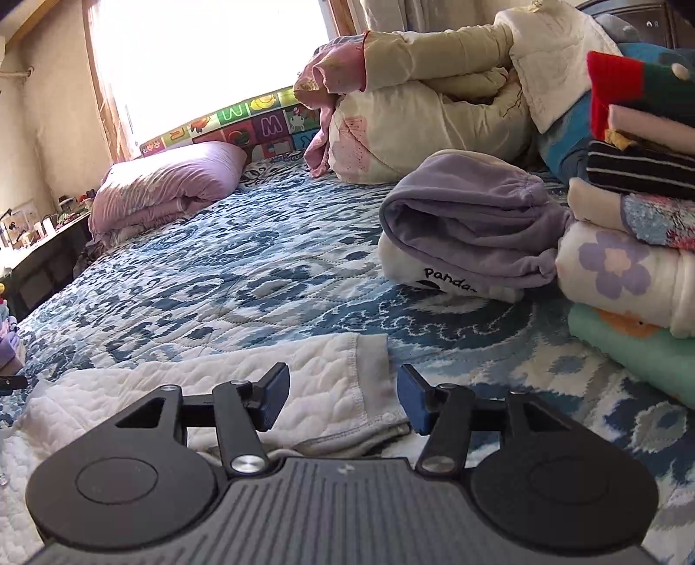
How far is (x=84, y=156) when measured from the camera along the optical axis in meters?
1.417

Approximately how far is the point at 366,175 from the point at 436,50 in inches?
13.97

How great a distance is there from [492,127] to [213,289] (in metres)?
0.588

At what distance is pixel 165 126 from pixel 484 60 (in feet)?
5.548

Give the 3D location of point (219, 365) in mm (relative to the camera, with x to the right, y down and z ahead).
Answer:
(-115, 66, 281)

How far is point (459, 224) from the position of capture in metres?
0.259

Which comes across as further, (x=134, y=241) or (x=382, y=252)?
(x=134, y=241)

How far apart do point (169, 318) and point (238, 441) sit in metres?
0.393

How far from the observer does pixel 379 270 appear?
378mm

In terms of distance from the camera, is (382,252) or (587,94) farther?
(587,94)

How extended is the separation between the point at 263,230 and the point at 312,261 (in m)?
0.255

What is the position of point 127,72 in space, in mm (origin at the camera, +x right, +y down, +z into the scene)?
(-1280, -1313, 1251)

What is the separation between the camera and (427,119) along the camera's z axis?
1.851 feet

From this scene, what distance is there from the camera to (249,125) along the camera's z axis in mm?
1427

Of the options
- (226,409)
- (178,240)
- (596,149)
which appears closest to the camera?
(226,409)

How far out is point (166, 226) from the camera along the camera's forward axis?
1058 mm

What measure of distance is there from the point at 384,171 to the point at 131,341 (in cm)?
62.9

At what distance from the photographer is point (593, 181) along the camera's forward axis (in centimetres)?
16.5

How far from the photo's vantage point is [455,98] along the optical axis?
56.9 centimetres

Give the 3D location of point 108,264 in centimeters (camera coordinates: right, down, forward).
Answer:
(-78.1, -9.9, 87.0)

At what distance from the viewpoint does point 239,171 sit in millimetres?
1360

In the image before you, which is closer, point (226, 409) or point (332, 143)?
point (226, 409)

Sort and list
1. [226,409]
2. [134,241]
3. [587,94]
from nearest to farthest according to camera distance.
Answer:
[226,409], [587,94], [134,241]
